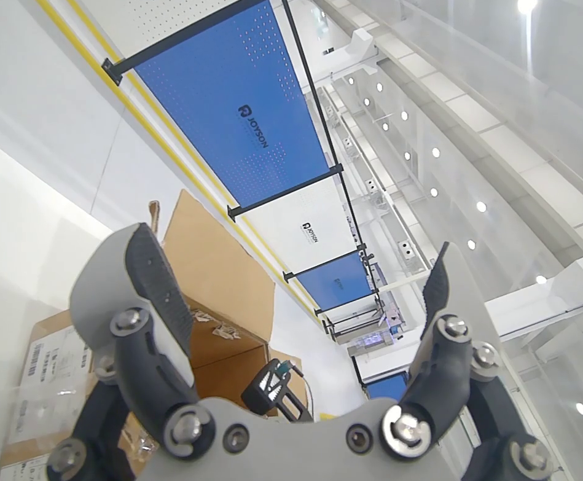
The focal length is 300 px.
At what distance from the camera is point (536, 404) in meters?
5.798

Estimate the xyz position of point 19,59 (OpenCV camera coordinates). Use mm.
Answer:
(-1146, -755, 1150)

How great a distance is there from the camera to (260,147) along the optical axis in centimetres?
235.8

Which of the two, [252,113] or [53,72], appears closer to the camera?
[53,72]

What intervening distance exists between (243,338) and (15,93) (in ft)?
4.547

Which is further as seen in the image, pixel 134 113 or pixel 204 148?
pixel 204 148

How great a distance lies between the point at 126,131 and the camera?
1.731 m

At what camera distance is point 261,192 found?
272.9 cm

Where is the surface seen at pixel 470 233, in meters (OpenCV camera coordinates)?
(4.397, -0.161, 7.062)

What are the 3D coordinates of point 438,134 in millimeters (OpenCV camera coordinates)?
(3755, -2722, 7295)

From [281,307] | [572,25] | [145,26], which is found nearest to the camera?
[145,26]

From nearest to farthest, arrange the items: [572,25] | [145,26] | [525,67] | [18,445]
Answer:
[18,445], [145,26], [572,25], [525,67]

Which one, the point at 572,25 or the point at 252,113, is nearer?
the point at 252,113

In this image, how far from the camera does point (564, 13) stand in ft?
14.527

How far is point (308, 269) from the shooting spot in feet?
12.518

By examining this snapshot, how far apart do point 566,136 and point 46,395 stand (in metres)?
7.843

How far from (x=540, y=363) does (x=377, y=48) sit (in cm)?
896.8

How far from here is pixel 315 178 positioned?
266.8cm

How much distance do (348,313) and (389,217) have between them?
3635 mm

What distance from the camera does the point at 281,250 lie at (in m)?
3.435

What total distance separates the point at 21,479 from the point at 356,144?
863.5 centimetres

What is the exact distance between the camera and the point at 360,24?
8276 mm

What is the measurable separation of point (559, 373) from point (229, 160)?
7.785 m
